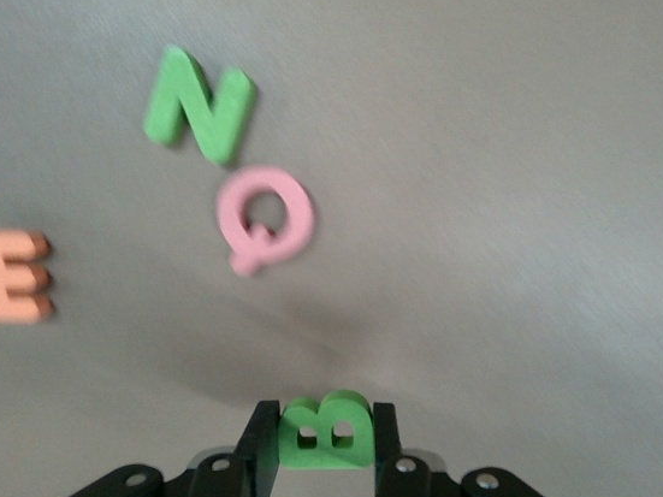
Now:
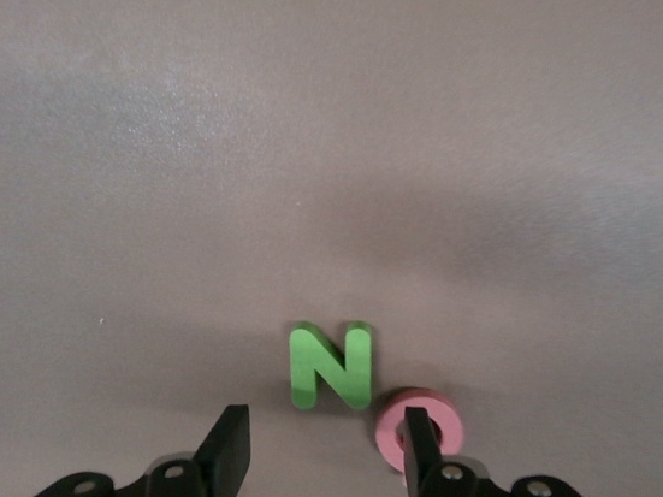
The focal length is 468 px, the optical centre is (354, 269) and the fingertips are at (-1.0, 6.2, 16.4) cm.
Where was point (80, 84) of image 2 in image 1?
out of view
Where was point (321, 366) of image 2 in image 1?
[186, 96]
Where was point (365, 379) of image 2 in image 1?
[228, 132]
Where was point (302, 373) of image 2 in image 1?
[163, 95]
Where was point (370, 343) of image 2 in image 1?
[247, 97]
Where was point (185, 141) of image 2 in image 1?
out of view
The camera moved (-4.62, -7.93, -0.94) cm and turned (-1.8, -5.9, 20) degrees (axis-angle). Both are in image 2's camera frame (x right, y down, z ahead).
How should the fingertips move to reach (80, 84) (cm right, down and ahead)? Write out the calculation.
Same point in image 1: out of view, so can't triangulate
Estimated depth ≈ 16.1 cm
Right of the camera = (x − centre x) × depth ÷ focal length = (80 − 354) × 16.1 ÷ 468 = -9.4 cm
Down from the camera = (y − centre y) × depth ÷ focal length = (84 − 269) × 16.1 ÷ 468 = -6.4 cm
From the fingertips = (right, down, depth) − fingertips = (-9.4, -6.4, 16.1) − (-1.0, 6.2, 16.4) = (-8.4, -12.6, -0.3) cm
Between the fingers? no
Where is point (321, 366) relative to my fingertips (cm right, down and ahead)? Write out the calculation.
Same point in image 1: (186, 96)
Lens distortion: small
Corrected for the turn = (186, 96) rotated by (1.8, 5.9, -20) degrees = (187, 144)
Shift in y = 144 − 366 = -222 px
Pixels from centre = 144 − 269 = -125 px
Depth = (focal length × move down − pixels from centre × move ahead) ÷ shift = (468 × (-7.93) − (-125) × (-0.94)) ÷ (-222) = (-3711.24 − 117.5) ÷ (-222) = -3828.74 ÷ (-222) = 17.2 cm
Right of the camera = (x − centre x) × depth ÷ focal length = (321 − 354) × 17.2 ÷ 468 = -1.2 cm
Down from the camera = (y − centre y) × depth ÷ focal length = (366 − 269) × 17.2 ÷ 468 = 3.6 cm
From the fingertips = (right, down, depth) − fingertips = (-1.2, 3.6, 17.2) − (-1.0, 6.2, 16.4) = (-0.2, -2.6, 0.8) cm
Between the fingers? no
